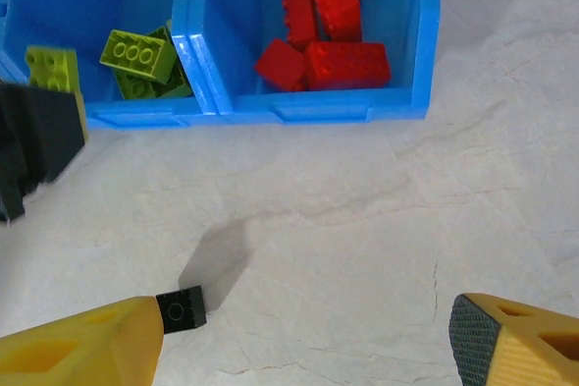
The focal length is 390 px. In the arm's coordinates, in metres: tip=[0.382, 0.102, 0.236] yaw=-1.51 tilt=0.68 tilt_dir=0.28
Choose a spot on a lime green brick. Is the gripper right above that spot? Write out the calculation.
Lime green brick: pixel (146, 57)
Where the gripper would land: (354, 270)
Offset right in the image ~ -0.165 m
Offset up in the image ~ 0.178 m
Image right, in the arm's axes = (cos(yaw), sin(yaw)) = (cos(-1.51), sin(-1.51)) = (0.061, -0.998)
Image up, in the arm's axes = (-sin(yaw), cos(yaw)) = (0.998, 0.061)
Move = offset right * image right + offset up * image up = -0.165 * (0.061, -0.998) + 0.178 * (0.998, 0.061) = (0.168, 0.176) m
New position = tip + move = (0.382, 0.102) + (0.168, 0.176) = (0.550, 0.278) m
Distance to move = sqrt(0.168**2 + 0.176**2) = 0.243 m
Lined up (within 0.02 m)? 0.243 >= 0.02, so no
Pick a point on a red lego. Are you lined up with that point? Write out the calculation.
Red lego: pixel (339, 66)
Where the gripper would land: (354, 270)
Offset right in the image ~ -0.003 m
Offset up in the image ~ 0.150 m
Image right, in the arm's axes = (cos(yaw), sin(yaw)) = (cos(-1.51), sin(-1.51)) = (0.061, -0.998)
Image up, in the arm's axes = (-sin(yaw), cos(yaw)) = (0.998, 0.061)
Move = offset right * image right + offset up * image up = -0.003 * (0.061, -0.998) + 0.150 * (0.998, 0.061) = (0.150, 0.012) m
New position = tip + move = (0.382, 0.102) + (0.150, 0.012) = (0.532, 0.114) m
Distance to move = sqrt(0.150**2 + 0.012**2) = 0.150 m
Lined up (within 0.02 m)? 0.150 >= 0.02, so no
